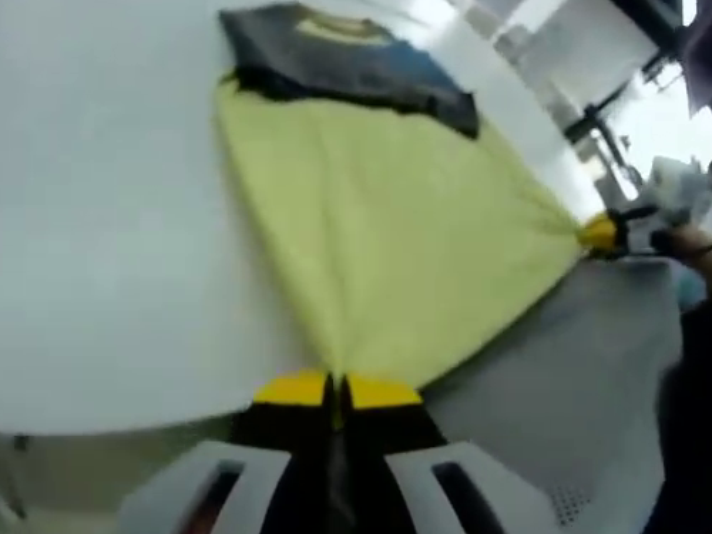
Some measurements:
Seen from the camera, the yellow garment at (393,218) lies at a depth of 20.2 cm.
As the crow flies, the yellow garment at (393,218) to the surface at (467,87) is 37.9 cm.
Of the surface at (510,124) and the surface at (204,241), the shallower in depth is the surface at (204,241).
